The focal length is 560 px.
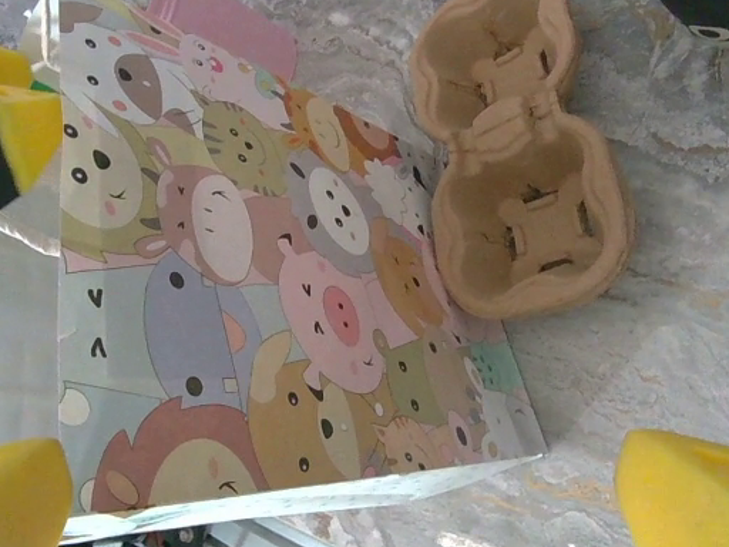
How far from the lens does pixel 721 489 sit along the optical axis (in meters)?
0.074

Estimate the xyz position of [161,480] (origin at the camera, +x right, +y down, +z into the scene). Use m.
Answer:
(-0.053, 0.054, 0.145)

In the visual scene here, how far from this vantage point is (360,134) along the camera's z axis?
13.13 inches

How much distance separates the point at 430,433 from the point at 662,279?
154 mm

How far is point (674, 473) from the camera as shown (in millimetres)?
83

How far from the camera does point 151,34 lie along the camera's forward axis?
0.234m

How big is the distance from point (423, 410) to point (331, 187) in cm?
11.6

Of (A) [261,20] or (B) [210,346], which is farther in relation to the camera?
(A) [261,20]

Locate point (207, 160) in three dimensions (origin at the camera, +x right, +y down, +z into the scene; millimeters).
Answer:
(-64, -46, 221)

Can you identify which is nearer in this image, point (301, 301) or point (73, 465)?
point (73, 465)

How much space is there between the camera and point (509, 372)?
334 millimetres

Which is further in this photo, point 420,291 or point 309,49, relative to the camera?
point 309,49

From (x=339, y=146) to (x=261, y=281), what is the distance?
12.7 cm

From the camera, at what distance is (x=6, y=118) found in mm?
181

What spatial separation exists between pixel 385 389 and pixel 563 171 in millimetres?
177

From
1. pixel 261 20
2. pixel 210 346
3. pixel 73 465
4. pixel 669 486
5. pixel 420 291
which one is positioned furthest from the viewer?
pixel 261 20

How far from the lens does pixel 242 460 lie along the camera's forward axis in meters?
0.166

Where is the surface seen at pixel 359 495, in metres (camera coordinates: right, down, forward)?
(-0.002, 0.094, 0.241)

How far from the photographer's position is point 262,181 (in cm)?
24.0

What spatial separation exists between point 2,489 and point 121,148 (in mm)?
138

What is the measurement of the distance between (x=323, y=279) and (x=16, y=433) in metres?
0.143

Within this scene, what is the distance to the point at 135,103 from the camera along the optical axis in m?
0.205

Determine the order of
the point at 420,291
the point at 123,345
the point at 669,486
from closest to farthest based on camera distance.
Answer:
the point at 669,486, the point at 123,345, the point at 420,291
